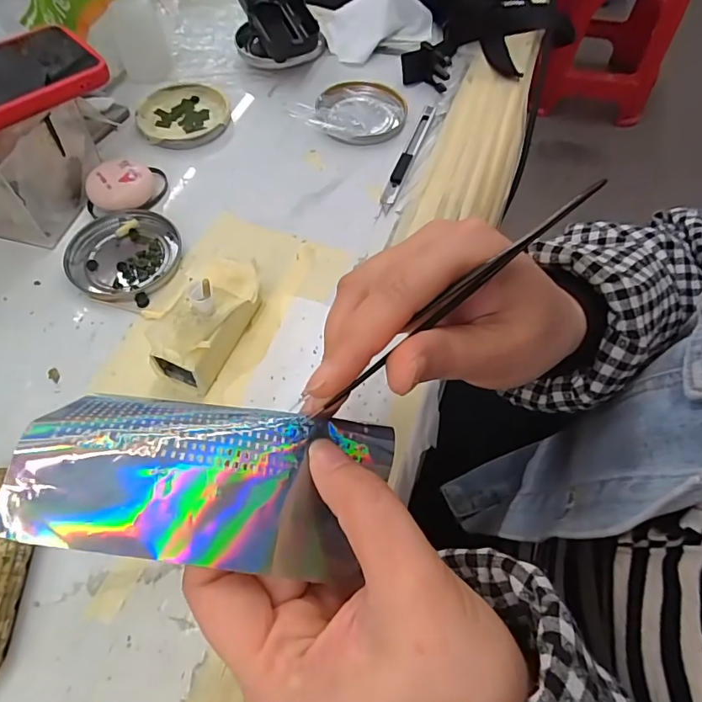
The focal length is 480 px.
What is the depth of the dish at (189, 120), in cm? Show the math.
Edge pixels: (134, 116), (231, 116)
Actual span ≈ 8.5 cm
Apparent span = 231 − 134 = 97 px
Depth = focal length × actual span ÷ apparent span = 480 × 8.5 ÷ 97 = 42.1 cm
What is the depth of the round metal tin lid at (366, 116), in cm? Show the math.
Edge pixels: (314, 111), (407, 111)
Actual span ≈ 8.1 cm
Apparent span = 407 − 314 = 93 px
Depth = focal length × actual span ÷ apparent span = 480 × 8.1 ÷ 93 = 41.8 cm
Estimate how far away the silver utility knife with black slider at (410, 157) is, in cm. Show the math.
Edge pixels: (433, 106), (383, 210)
Actual span ≈ 9.5 cm
Apparent span = √((433 − 383)² + (210 − 106)²) = 115 px
Depth = focal length × actual span ÷ apparent span = 480 × 9.5 ÷ 115 = 39.7 cm
